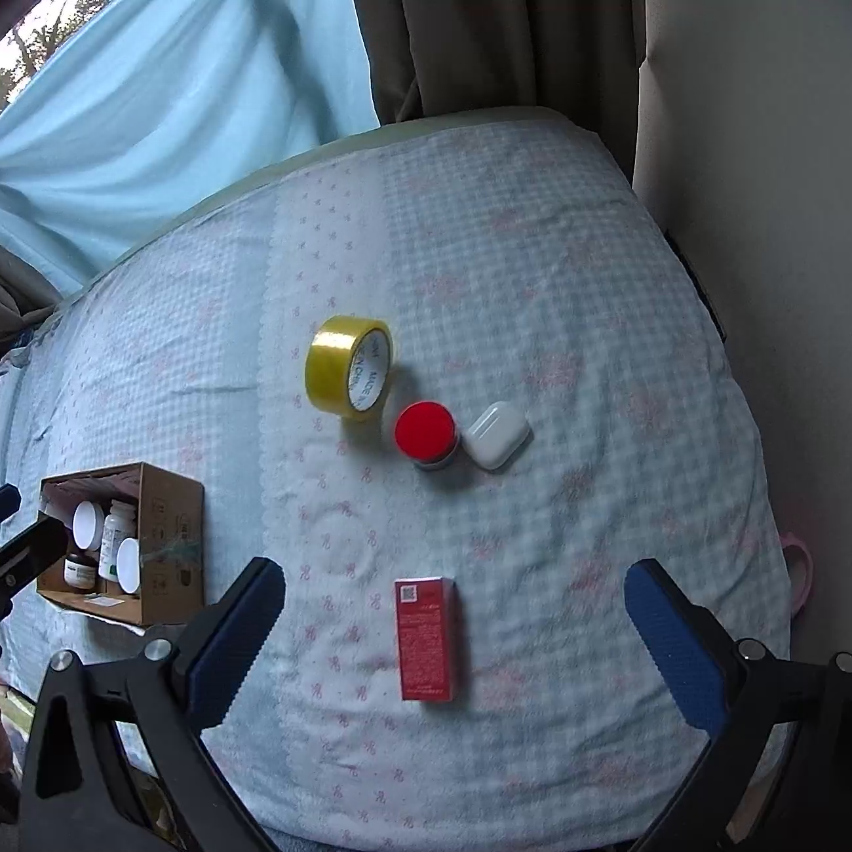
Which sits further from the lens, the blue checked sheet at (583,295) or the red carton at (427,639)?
blue checked sheet
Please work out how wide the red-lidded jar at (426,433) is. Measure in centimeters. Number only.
5.3
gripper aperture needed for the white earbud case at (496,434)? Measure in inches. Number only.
2.4
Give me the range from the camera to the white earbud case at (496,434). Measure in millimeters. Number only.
347
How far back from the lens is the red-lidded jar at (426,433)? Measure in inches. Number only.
13.3
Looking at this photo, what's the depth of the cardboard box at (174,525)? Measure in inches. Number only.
13.6
